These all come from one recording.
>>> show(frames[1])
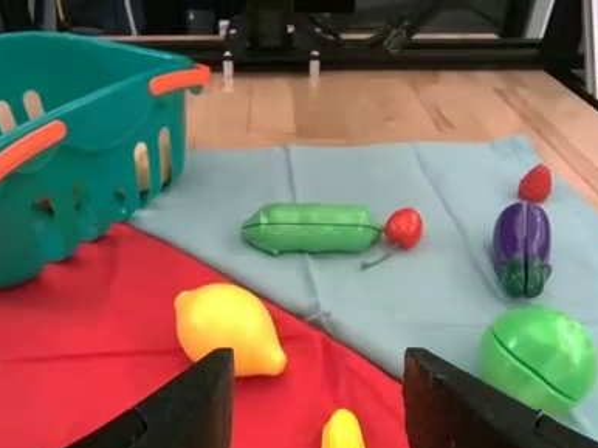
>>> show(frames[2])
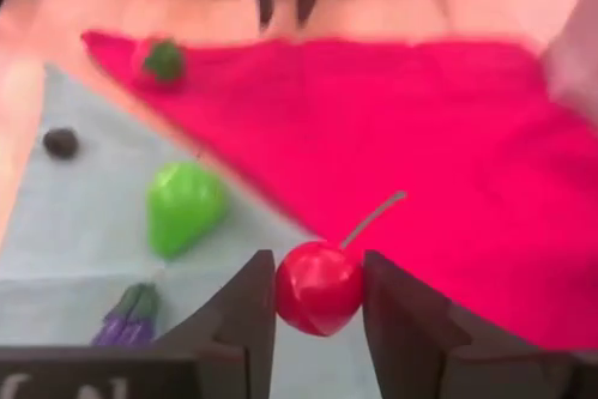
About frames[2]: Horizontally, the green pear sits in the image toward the left.
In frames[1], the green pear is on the right.
